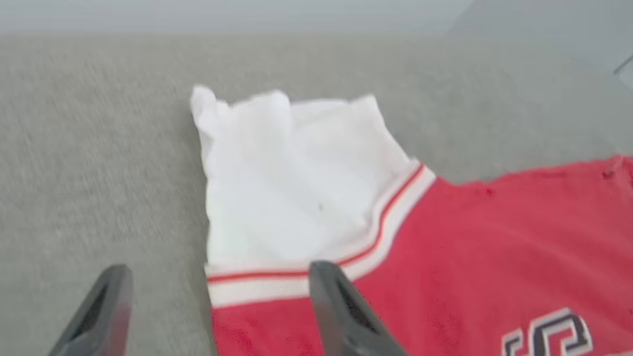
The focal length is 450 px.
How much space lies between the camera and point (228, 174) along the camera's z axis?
0.804 ft

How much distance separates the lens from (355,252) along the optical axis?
24.7 cm

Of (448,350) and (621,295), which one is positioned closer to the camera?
(448,350)

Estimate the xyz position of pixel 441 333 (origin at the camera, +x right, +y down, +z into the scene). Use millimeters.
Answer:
(65, 83, 250)

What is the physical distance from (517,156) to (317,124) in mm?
185

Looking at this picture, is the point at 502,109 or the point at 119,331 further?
the point at 502,109

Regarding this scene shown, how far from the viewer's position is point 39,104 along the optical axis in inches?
9.60

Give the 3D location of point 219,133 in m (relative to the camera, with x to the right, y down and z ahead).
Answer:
(-0.056, -0.026, 0.253)

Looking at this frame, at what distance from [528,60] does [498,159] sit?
0.206 m

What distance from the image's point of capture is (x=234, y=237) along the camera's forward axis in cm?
22.8

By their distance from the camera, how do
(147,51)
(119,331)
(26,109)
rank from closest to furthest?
(119,331) → (26,109) → (147,51)

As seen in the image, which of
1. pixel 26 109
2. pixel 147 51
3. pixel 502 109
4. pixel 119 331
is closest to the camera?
pixel 119 331

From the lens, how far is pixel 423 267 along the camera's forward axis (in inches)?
10.74

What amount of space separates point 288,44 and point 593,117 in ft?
1.034

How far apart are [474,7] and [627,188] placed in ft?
1.427

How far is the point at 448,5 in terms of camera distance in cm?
72.7

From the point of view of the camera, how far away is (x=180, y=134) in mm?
269

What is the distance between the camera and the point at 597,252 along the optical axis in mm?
353

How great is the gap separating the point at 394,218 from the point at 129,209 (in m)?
0.152

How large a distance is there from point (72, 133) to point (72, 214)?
5.7 centimetres

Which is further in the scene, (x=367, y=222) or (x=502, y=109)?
(x=502, y=109)

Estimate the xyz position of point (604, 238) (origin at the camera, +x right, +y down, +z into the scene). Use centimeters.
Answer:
(20.6, 4.5, 36.6)

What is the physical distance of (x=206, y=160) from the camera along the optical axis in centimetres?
24.1
